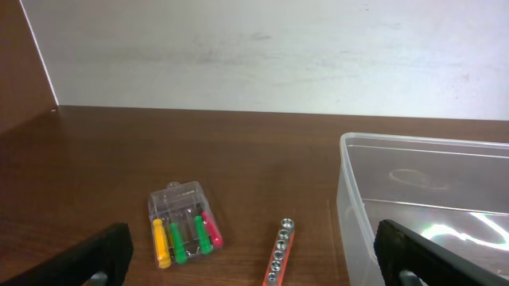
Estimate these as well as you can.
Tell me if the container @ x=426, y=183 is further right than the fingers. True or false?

true

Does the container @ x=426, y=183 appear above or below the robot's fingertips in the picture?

above

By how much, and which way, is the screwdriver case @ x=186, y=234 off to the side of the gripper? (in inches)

left: 3.1 inches

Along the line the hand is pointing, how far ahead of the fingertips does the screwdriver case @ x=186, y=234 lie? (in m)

0.153 meters

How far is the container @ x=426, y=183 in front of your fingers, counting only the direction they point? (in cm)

20.5 centimeters

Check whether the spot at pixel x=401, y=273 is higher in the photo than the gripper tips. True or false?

false

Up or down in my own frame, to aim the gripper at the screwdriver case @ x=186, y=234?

down

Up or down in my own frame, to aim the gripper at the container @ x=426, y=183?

down

